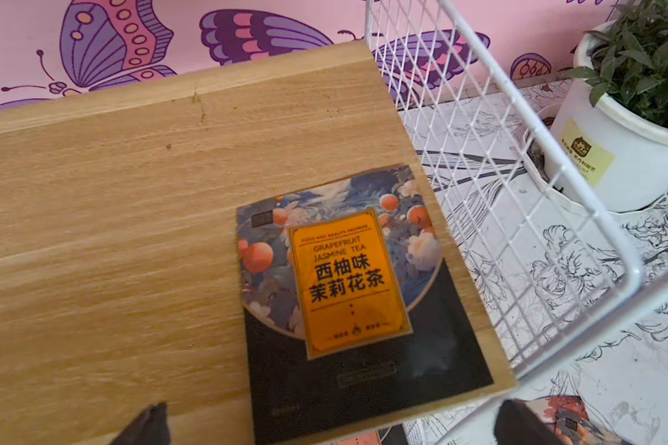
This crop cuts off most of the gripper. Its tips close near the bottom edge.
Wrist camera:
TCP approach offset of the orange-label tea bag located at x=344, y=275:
6.5 cm
